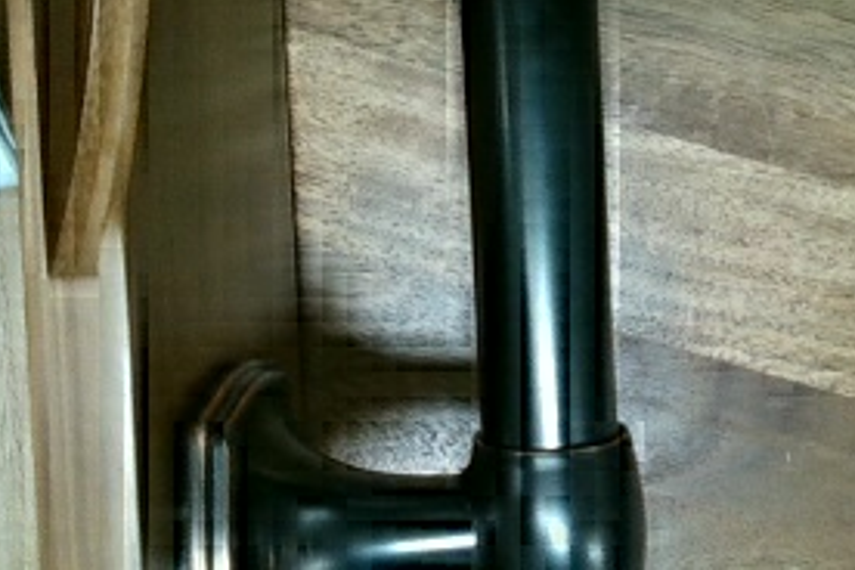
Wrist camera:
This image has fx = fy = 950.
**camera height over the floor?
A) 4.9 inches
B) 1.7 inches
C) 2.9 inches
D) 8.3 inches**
D) 8.3 inches

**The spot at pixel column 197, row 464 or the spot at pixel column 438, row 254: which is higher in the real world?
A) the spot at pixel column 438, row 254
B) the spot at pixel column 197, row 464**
B) the spot at pixel column 197, row 464

